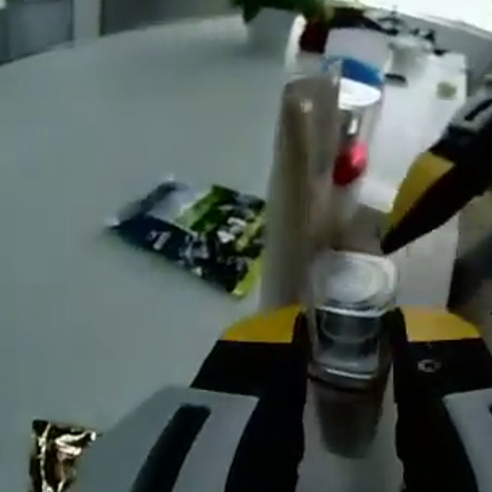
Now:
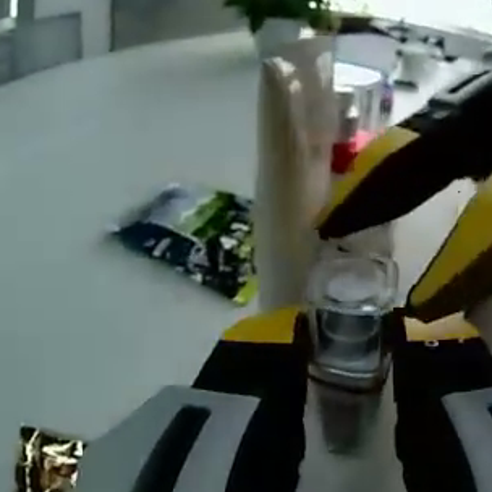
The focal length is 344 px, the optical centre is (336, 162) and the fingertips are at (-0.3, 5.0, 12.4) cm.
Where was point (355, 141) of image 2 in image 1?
[355, 153]
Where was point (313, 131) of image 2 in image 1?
[320, 149]
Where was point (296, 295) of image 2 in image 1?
[296, 294]
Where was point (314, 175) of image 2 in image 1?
[319, 186]
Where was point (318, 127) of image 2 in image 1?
[325, 144]
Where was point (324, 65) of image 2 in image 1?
[332, 88]
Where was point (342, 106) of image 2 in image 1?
[344, 121]
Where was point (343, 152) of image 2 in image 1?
[345, 164]
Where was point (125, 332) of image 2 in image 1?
[129, 325]
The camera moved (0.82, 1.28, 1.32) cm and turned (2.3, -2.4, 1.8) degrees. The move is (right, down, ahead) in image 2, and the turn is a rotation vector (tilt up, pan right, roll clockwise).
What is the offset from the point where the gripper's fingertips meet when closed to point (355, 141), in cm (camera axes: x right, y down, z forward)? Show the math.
Match in image 1: (355, 153)
Lens distortion: small
With the camera's turn undone = (355, 153) rotated by (-2.3, 2.4, -1.8) degrees = (369, 166)
Disparity in y = 166 − 141 = 25 px
Pixels from centre = 166 − 162 = 4 px
Depth = (focal length × move down − pixels from centre × move ahead) ÷ disparity = (344 × 1.28 − 4 × 1.32) ÷ 25 = (440.32 − 5.28) ÷ 25 = 435.04 ÷ 25 = 17.4 cm
Right of the camera = (x − centre x) × depth ÷ focal length = (355 − 336) × 17.4 ÷ 344 = 1.0 cm
Down from the camera = (y − centre y) × depth ÷ focal length = (141 − 162) × 17.4 ÷ 344 = -1.1 cm
From the fingertips = (right, down, depth) − fingertips = (1.0, -1.1, 17.4) − (-0.3, 5.0, 12.4) = (1.3, -6.1, 5.0) cm
Between the fingers? no
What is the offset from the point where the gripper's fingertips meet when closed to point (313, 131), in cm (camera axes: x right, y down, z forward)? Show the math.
Match in image 1: (320, 149)
Lens distortion: small
With the camera's turn undone = (320, 149) rotated by (-2.3, 2.4, -1.8) degrees = (334, 163)
Disparity in y = 163 − 131 = 32 px
Pixels from centre = 163 − 162 = 1 px
Depth = (focal length × move down − pixels from centre × move ahead) ÷ disparity = (344 × 1.28 − 1 × 1.32) ÷ 32 = (440.32 − 1.32) ÷ 32 = 439 ÷ 32 = 13.7 cm
Right of the camera = (x − centre x) × depth ÷ focal length = (313 − 336) × 13.7 ÷ 344 = -0.9 cm
Down from the camera = (y − centre y) × depth ÷ focal length = (131 − 162) × 13.7 ÷ 344 = -1.2 cm
From the fingertips = (right, down, depth) − fingertips = (-0.9, -1.2, 13.7) − (-0.3, 5.0, 12.4) = (-0.6, -6.2, 1.3) cm
Between the fingers? no
